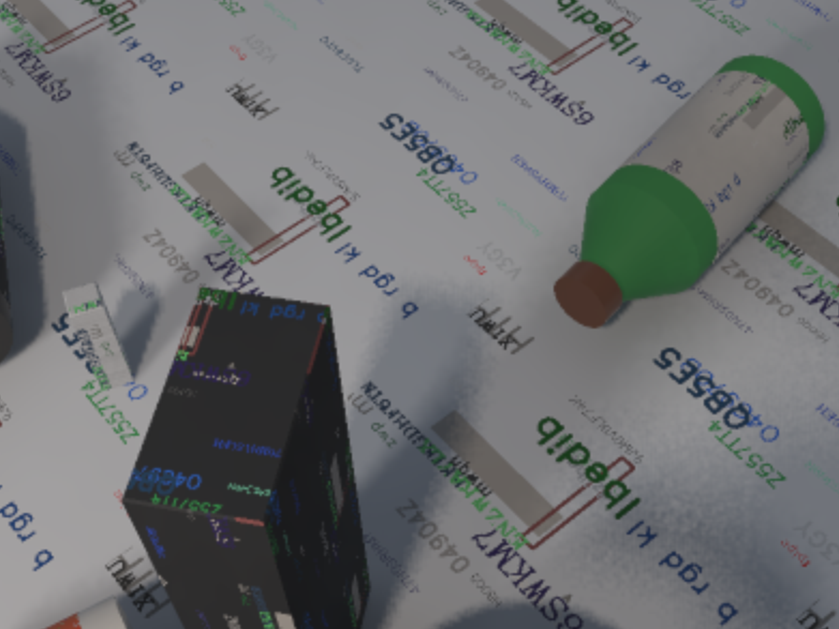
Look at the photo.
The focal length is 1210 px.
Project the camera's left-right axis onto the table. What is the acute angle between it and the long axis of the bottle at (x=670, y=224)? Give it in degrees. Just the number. 49
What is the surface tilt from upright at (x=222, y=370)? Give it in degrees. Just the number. 90
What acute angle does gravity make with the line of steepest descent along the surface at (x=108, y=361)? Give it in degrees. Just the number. 0
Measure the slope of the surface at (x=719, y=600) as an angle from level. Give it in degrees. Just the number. 0
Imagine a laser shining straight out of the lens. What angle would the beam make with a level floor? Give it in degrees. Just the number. 53
